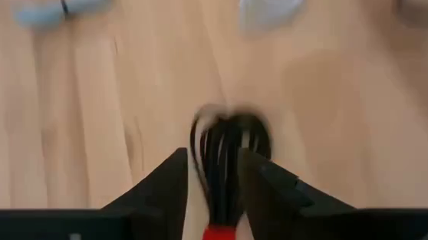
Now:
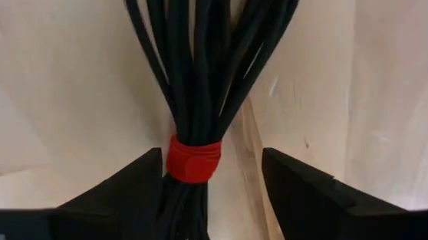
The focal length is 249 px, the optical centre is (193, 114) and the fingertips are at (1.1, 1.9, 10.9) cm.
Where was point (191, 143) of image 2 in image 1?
[216, 222]
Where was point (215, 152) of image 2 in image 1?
[232, 235]
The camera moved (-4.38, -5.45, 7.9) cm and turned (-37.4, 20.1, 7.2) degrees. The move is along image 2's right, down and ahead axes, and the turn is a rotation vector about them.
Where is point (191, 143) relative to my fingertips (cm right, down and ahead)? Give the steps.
Match in image 1: (216, 222)
Lens distortion: small
Corrected for the turn = (216, 222) rotated by (37.4, -20.1, -7.2) degrees = (128, 54)
Parallax in y = 54 - 143 = -89 px
Pixels from centre = 54 - 114 = -60 px
Depth = (focal length * move down - pixels from centre * move ahead) / parallax = (249 * (-5.45) - (-60) * 7.9) / (-89) = (-1357.05 - (-474)) / (-89) = -883.05 / (-89) = 9.9 cm
Right of the camera = (x - centre x) * depth / focal length = (191 - 193) * 9.9 / 249 = -0.1 cm
Down from the camera = (y - centre y) * depth / focal length = (143 - 114) * 9.9 / 249 = 1.2 cm
Offset = (right, down, depth) - fingertips = (-0.1, 1.2, 9.9) - (1.1, 1.9, 10.9) = (-1.2, -0.7, -1.0) cm
If I closed now, would that point be between the fingertips? yes
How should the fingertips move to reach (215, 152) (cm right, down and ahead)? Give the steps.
Match in image 1: (232, 235)
Lens distortion: small
Corrected for the turn = (232, 235) rotated by (37.4, -20.1, -7.2) degrees = (145, 63)
Parallax in y = 63 - 152 = -89 px
Pixels from centre = 63 - 114 = -51 px
Depth = (focal length * move down - pixels from centre * move ahead) / parallax = (249 * (-5.45) - (-51) * 7.9) / (-89) = (-1357.05 - (-402.9)) / (-89) = -954.15 / (-89) = 10.7 cm
Right of the camera = (x - centre x) * depth / focal length = (215 - 193) * 10.7 / 249 = 0.9 cm
Down from the camera = (y - centre y) * depth / focal length = (152 - 114) * 10.7 / 249 = 1.6 cm
Offset = (right, down, depth) - fingertips = (0.9, 1.6, 10.7) - (1.1, 1.9, 10.9) = (-0.2, -0.3, -0.2) cm
If I closed now, would that point be between the fingertips? yes
